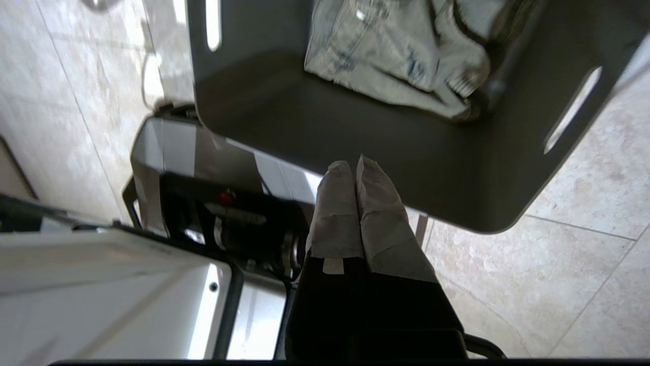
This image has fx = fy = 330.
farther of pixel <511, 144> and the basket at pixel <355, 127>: basket at pixel <355, 127>
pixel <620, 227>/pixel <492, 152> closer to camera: pixel <492, 152>
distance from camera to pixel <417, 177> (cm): 40.6
